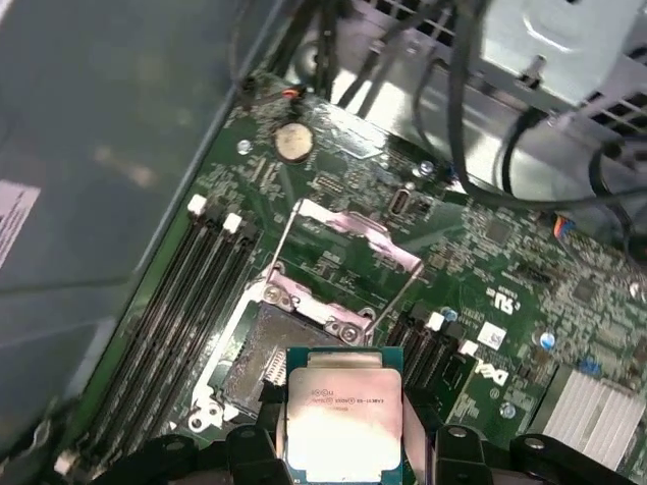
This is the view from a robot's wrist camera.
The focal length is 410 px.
Q: Distance of the motherboard seen at [527, 283] from the lens (centimeters)? Answer in a sentence.
A: Seen from the camera, the motherboard seen at [527, 283] lies at a depth of 22.4 centimetres.
Q: Can you tell how far the cpu seen at [343, 410] is from the camera (centimeters)? Answer in a sentence.
A: As far as I can tell, the cpu seen at [343, 410] is 15.0 centimetres from the camera.
Q: Do you think point [87, 469] or point [359, 32] is closer to the camera? Answer in a sentence.
A: For point [87, 469] versus point [359, 32], closer to the camera is point [87, 469].
Q: Is point [453, 85] at a shallower depth than the open socket seen at [263, 358]?
A: yes
Q: Tell me how far into the scene point [331, 279] sits, measured from the camera. Give it in centimeters. Answer in a sentence.
A: In camera coordinates, point [331, 279] has a depth of 22.2 centimetres.
